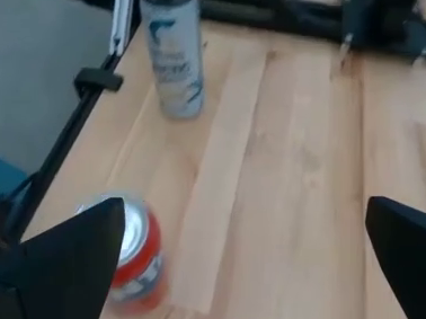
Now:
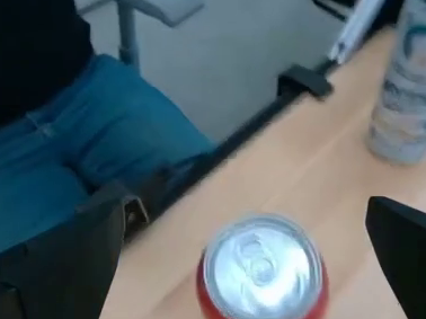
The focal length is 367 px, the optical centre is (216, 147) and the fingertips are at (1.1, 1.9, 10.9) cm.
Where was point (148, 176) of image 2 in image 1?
out of view
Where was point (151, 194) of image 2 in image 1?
out of view
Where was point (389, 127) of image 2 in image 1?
[171, 95]
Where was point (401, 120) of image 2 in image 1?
[176, 86]
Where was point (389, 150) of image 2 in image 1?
[178, 111]
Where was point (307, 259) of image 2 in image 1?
[139, 211]
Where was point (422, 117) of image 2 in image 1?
[188, 80]
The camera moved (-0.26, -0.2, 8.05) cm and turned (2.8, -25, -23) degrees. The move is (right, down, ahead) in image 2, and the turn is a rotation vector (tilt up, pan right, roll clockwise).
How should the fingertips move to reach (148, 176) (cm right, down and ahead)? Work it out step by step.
Same point in image 1: out of view, so can't triangulate
Depth by eye ≈ 30.2 cm
Right of the camera = (x - centre x) · depth / focal length = (148 - 216) · 30.2 / 367 = -5.6 cm
Down from the camera = (y - centre y) · depth / focal length = (176 - 147) · 30.2 / 367 = 2.4 cm
From the fingertips = (right, down, depth) - fingertips = (-5.6, 2.4, 30.2) - (1.1, 1.9, 10.9) = (-6.7, 0.5, 19.3) cm
Would the fingertips close on that exact spot? no
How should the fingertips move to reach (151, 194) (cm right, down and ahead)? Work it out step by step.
Same point in image 1: out of view, so can't triangulate
Depth by eye ≈ 30.4 cm
Right of the camera = (x - centre x) · depth / focal length = (151 - 216) · 30.4 / 367 = -5.4 cm
Down from the camera = (y - centre y) · depth / focal length = (194 - 147) · 30.4 / 367 = 3.9 cm
From the fingertips = (right, down, depth) - fingertips = (-5.4, 3.9, 30.4) - (1.1, 1.9, 10.9) = (-6.5, 2.0, 19.5) cm
Would the fingertips close on that exact spot? no
